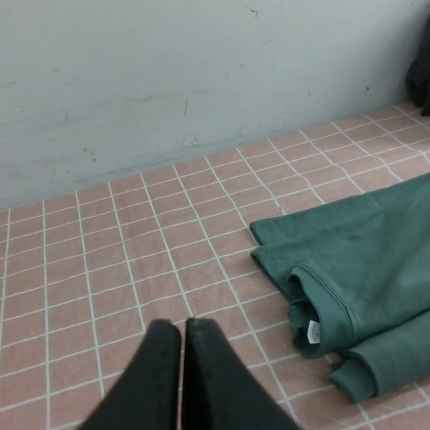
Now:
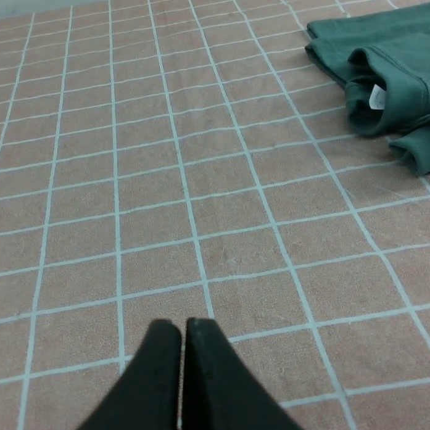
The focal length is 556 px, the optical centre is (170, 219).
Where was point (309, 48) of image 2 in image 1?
[253, 255]
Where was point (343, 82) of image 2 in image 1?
[286, 296]
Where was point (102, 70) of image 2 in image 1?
[79, 279]
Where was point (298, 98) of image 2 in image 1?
[250, 310]
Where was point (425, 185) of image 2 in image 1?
[361, 411]
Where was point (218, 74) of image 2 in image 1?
[181, 282]
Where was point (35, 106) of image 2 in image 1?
[23, 327]
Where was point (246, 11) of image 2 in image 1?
[197, 206]
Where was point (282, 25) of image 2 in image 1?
[229, 222]
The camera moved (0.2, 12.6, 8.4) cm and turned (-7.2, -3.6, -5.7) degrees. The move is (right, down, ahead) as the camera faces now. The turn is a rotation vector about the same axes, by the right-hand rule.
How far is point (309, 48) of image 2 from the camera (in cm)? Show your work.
Match in image 1: (253, 255)
Lens distortion: small
Corrected for the turn = (253, 255) rotated by (7.2, 3.6, 5.7) degrees = (288, 195)
Disparity in y = 195 − 48 = 147 px
Pixels from centre = 195 − 219 = -24 px
Depth = (focal length × move down − pixels from centre × move ahead) ÷ disparity = (556 × 12.6 − (-24) × 8.4) ÷ 147 = (7005.6 − (-201.6)) ÷ 147 = 7207.2 ÷ 147 = 49.0 cm
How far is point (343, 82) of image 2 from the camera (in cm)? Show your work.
Match in image 1: (286, 296)
Lens distortion: small
Corrected for the turn = (286, 296) rotated by (7.2, 3.6, 5.7) degrees = (317, 239)
Disparity in y = 239 − 82 = 157 px
Pixels from centre = 239 − 219 = 20 px
Depth = (focal length × move down − pixels from centre × move ahead) ÷ disparity = (556 × 12.6 − 20 × 8.4) ÷ 157 = (7005.6 − 168) ÷ 157 = 6837.6 ÷ 157 = 43.6 cm
